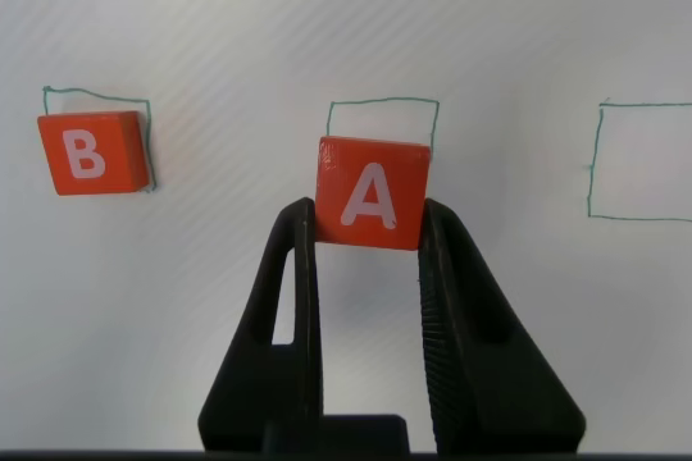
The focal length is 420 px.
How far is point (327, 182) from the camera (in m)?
0.11
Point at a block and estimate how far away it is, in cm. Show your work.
Pixel: (370, 181)
Edges: (317, 188), (424, 198)
Size in pixels = sqrt((424 - 317)^2 + (198 - 188)^2) = 107 px
Actual size ≈ 2.9 cm
Distance from the camera = focal length * actual size / size in pixels = 420 * 2.9 / 107 = 11.4 cm
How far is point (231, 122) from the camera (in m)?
0.16
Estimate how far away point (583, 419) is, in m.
0.06
